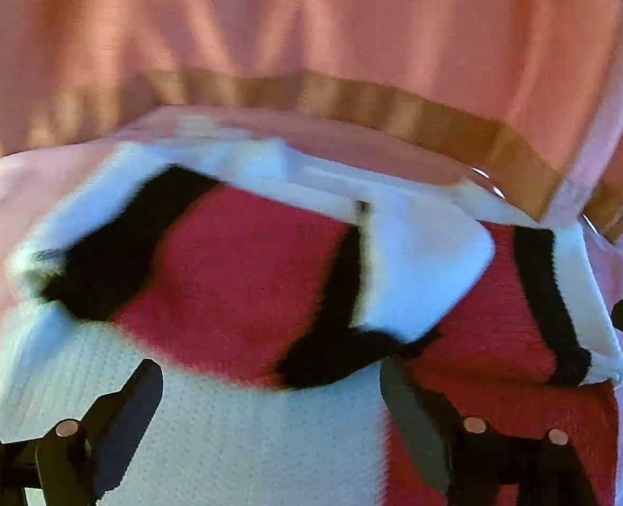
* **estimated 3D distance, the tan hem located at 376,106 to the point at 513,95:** 17.0 centimeters
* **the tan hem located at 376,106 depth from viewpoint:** 33.3 centimeters
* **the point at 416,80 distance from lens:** 29.9 centimeters
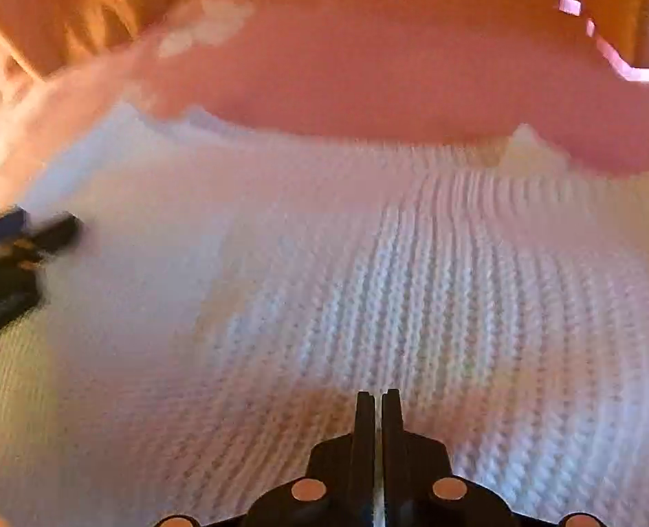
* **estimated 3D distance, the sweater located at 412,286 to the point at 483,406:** 5.0 centimeters
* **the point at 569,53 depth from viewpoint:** 23.1 centimeters
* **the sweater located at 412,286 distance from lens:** 15.0 centimeters
